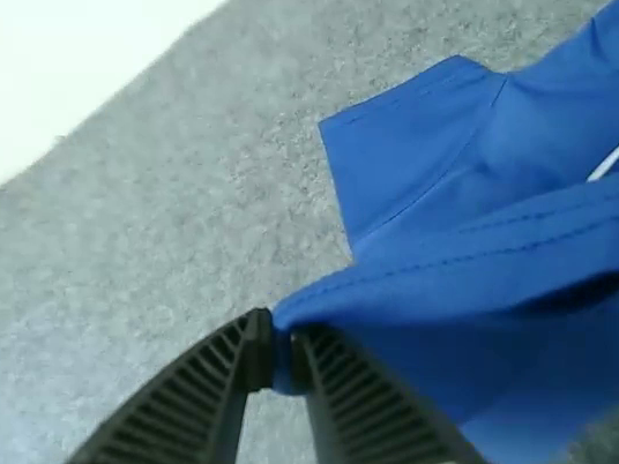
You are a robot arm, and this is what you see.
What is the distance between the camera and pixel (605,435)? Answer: 23.4 centimeters
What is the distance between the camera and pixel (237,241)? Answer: 38.1 centimeters
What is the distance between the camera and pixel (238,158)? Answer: 41.1 centimeters
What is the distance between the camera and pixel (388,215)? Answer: 30.4 centimeters
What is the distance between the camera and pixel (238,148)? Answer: 41.5 centimeters
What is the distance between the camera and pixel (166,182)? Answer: 44.5 centimeters
